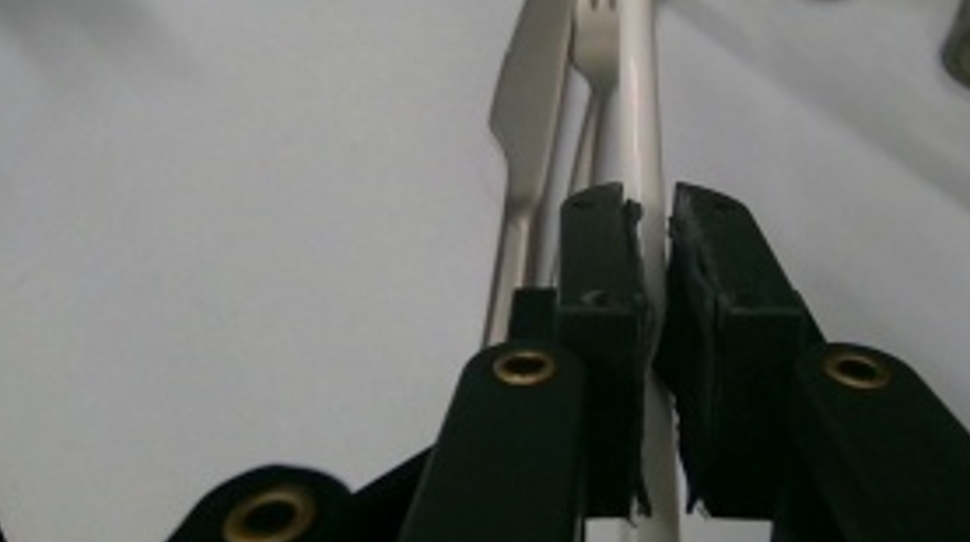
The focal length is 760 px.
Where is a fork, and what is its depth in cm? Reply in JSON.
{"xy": [593, 40], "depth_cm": 23.2}
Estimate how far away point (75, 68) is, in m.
0.269
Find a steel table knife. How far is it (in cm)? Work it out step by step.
Location: (530, 75)
Endpoints: (490, 116), (555, 127)
Span in the image = sqrt((555 - 490)**2 + (127 - 116)**2) = 66 px
True span ~ 2.0 cm
Distance from the camera = focal length * true span / span in the image = 760 * 2.0 / 66 = 23.0 cm
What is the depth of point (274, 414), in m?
0.196
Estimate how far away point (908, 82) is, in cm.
21.1
